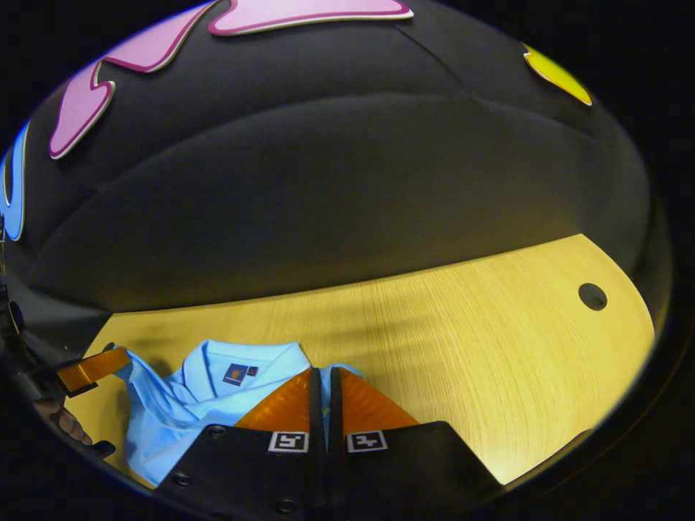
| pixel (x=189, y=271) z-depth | 0.229 meters |
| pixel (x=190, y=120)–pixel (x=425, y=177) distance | 0.191 meters |
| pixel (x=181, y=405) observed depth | 0.156 meters |
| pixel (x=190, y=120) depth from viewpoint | 0.107 meters |
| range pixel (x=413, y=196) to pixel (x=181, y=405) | 0.343 meters |
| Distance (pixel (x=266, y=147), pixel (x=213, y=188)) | 0.059 meters |
